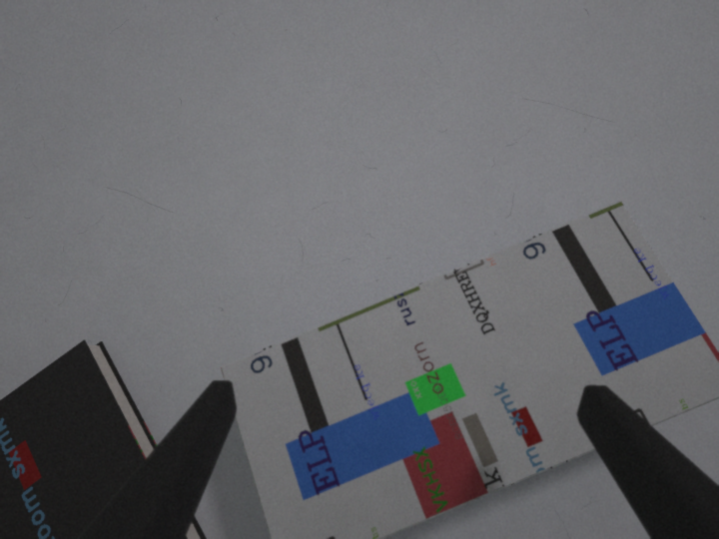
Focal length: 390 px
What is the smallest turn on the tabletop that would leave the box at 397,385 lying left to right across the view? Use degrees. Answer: 22
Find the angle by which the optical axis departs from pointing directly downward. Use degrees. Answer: 15
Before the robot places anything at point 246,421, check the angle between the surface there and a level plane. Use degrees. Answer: 0
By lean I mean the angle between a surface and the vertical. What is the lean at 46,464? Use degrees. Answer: 90
